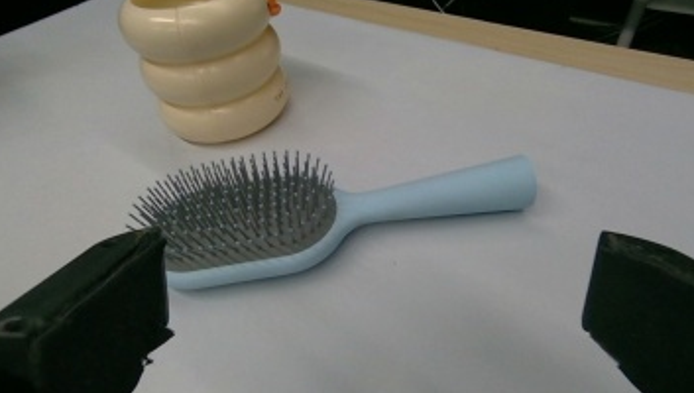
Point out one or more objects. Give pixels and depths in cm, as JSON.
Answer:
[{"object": "holder", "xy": [211, 56], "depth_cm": 27.3}]

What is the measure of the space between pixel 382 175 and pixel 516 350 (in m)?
0.13

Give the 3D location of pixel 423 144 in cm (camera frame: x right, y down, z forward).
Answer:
(5.3, -3.6, 30.2)

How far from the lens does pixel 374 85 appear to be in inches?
14.26

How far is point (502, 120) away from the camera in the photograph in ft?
1.03

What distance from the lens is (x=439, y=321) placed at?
206 mm

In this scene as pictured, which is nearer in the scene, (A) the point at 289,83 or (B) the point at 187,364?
(B) the point at 187,364

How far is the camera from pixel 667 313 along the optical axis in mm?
70

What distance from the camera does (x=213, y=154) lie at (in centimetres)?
31.4

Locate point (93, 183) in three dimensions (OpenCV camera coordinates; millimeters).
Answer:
(-185, -9, 304)

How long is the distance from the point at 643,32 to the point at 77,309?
1812 millimetres

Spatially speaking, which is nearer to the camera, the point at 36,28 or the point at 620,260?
the point at 620,260

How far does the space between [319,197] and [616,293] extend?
0.17 metres

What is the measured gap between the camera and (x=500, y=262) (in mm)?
226

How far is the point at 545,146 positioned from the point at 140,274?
0.28 metres

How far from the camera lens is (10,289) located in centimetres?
24.1

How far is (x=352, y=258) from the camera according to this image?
0.24 m

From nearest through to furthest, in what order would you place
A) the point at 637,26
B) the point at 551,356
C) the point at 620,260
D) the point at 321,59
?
the point at 620,260 < the point at 551,356 < the point at 321,59 < the point at 637,26
